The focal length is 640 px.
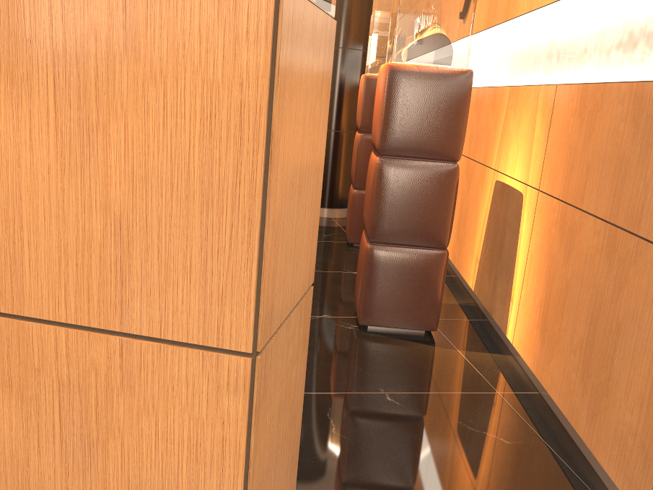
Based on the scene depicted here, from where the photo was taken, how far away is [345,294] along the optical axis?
4364mm

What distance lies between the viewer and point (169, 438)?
99 centimetres

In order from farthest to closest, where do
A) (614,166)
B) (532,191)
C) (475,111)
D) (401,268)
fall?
(475,111)
(401,268)
(532,191)
(614,166)

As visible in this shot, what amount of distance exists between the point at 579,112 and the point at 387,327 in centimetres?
161

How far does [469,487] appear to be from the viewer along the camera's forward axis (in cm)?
227

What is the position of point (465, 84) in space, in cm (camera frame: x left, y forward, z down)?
(-73, 337, -84)

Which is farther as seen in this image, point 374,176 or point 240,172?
point 374,176

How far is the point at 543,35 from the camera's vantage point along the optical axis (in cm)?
339

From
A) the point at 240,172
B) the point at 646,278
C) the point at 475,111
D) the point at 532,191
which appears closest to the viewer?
the point at 240,172

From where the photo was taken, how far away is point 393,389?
299 cm

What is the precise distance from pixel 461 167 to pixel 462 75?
174cm

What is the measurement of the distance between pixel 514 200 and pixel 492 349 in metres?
0.84

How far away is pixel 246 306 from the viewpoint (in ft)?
3.01

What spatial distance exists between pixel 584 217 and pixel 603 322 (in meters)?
0.48

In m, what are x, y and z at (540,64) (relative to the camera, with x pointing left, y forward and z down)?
(-1.12, 3.40, -0.95)

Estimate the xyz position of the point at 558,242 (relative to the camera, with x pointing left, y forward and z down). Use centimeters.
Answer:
(-105, 290, -1)

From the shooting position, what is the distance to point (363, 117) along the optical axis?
5456 mm

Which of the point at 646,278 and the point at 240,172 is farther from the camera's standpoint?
the point at 646,278

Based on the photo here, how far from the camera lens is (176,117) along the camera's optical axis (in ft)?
2.88

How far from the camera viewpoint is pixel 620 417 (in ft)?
7.22

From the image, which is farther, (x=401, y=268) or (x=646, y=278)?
(x=401, y=268)

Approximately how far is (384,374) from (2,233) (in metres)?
2.41

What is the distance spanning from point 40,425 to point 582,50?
2.67 meters
